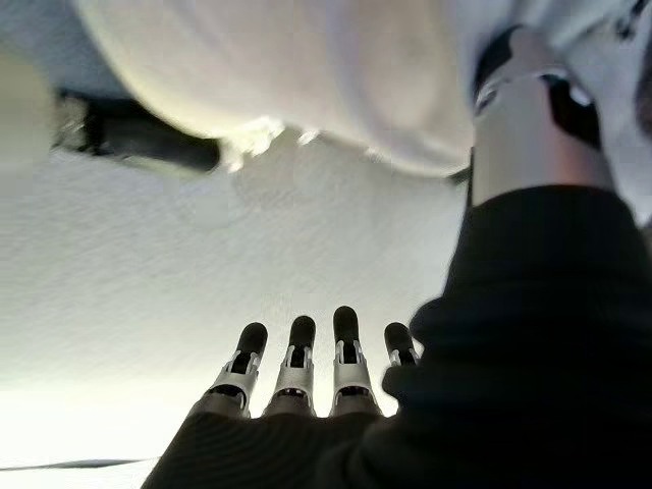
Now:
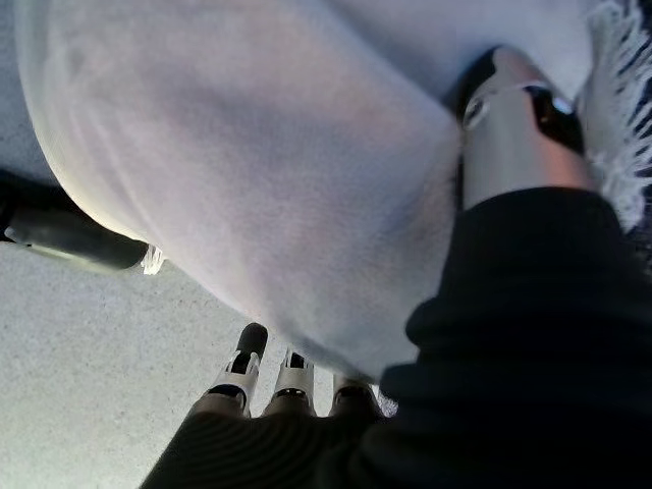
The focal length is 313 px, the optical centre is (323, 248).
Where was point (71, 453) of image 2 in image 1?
[229, 320]
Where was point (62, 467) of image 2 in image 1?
[225, 330]
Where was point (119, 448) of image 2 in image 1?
[262, 313]
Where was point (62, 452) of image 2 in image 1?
[222, 319]
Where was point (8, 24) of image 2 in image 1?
out of view
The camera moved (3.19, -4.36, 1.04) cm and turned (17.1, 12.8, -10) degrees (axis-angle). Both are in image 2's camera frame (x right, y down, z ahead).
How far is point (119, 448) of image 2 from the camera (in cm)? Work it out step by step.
Match in image 1: (262, 313)
Lens distortion: small
Corrected for the turn = (262, 313) rotated by (-17.1, -12.8, 10) degrees = (150, 409)
Parallax in y = 409 − 448 = -39 px
Pixels from centre = 409 − 248 = 161 px
Depth = (focal length × move down − pixels from centre × move ahead) / parallax = (313 × (-4.36) − 161 × 1.04) / (-39) = (-1364.68 − 167.44) / (-39) = -1532.12 / (-39) = 39.3 cm
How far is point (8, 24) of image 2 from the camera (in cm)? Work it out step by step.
Match in image 1: out of view, so can't triangulate
Depth by eye ≈ 28.7 cm
